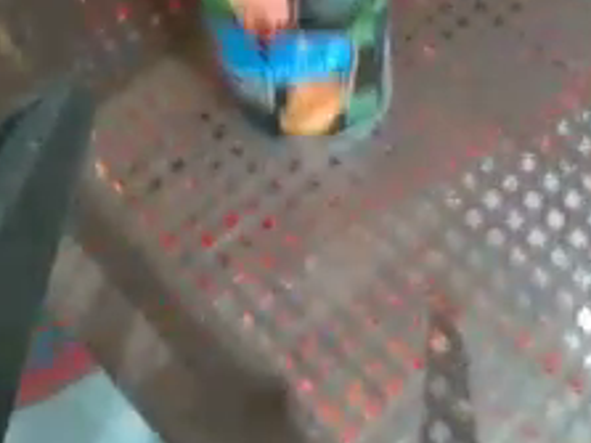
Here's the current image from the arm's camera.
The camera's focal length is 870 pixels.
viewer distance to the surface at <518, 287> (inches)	12.6
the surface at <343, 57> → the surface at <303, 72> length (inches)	0.6
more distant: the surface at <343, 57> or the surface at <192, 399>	surface at <343, 57>
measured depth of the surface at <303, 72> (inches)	12.0
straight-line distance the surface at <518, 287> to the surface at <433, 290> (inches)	1.2
